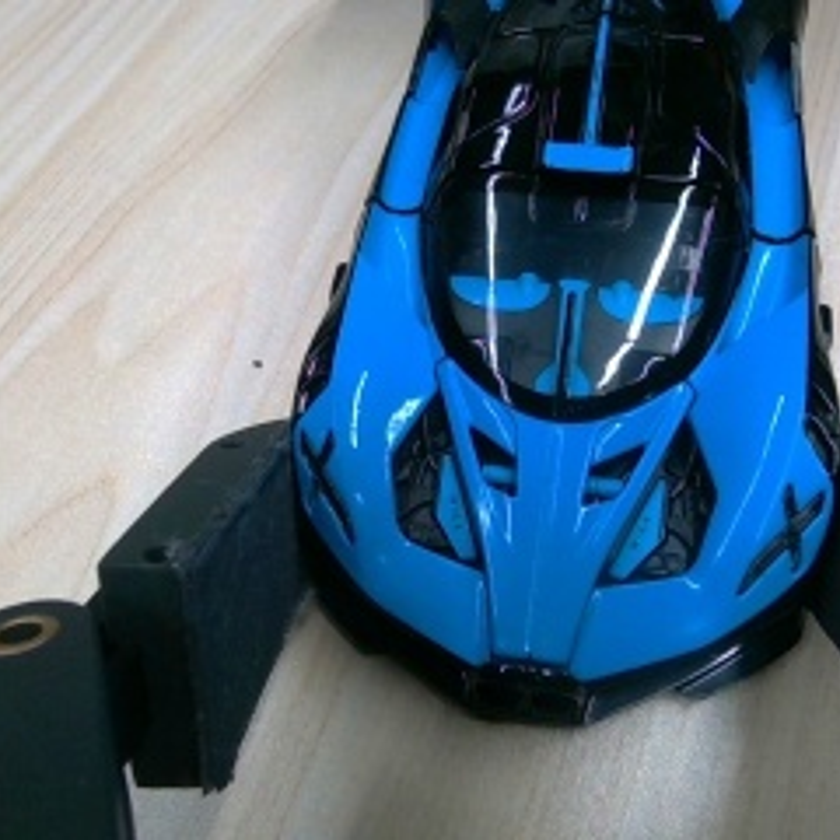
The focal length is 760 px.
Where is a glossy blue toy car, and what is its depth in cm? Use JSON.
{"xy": [568, 407], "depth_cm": 8.2}
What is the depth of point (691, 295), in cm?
8.6
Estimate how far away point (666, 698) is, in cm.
9.8
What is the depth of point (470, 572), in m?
0.078
